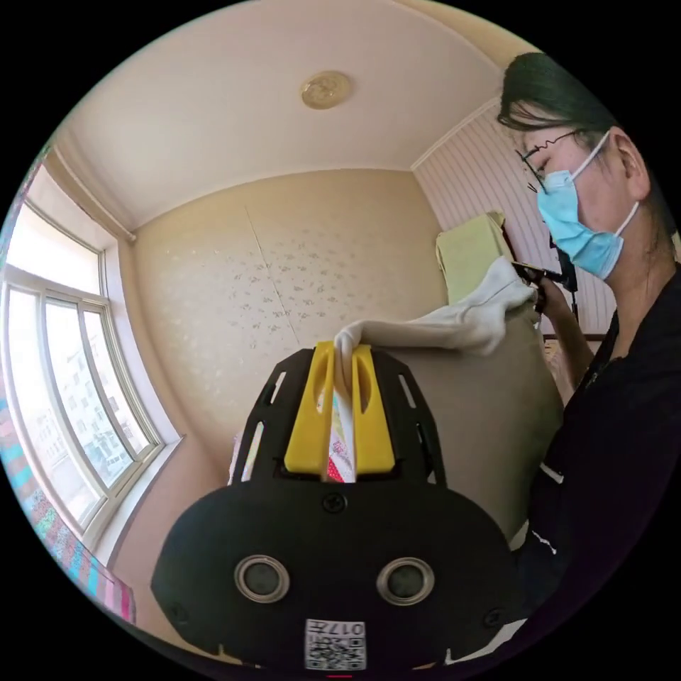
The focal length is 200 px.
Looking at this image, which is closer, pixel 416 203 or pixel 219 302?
pixel 219 302

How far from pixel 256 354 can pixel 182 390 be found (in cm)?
85.0

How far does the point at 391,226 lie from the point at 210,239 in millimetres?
2028

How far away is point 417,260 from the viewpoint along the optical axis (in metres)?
2.28

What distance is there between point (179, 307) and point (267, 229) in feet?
3.77

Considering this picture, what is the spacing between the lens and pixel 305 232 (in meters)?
1.83

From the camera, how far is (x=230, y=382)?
1.70m

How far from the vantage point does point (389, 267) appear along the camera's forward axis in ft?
7.07

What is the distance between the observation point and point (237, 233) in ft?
5.35

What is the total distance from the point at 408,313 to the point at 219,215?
7.731 ft

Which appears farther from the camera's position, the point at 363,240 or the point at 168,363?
the point at 363,240

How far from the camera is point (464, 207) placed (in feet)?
6.18

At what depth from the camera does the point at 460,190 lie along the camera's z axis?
178.7cm

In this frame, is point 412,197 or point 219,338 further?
point 412,197

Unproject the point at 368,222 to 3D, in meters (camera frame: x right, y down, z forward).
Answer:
(0.286, -1.439, 2.036)

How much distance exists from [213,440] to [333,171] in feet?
10.80

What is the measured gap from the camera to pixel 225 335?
1.67 metres

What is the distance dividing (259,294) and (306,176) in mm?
1494

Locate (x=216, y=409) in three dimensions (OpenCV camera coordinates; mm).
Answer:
(-1233, 600, 1666)

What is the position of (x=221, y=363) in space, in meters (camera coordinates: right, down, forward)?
(-1.138, 0.147, 1.668)

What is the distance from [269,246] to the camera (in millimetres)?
1739
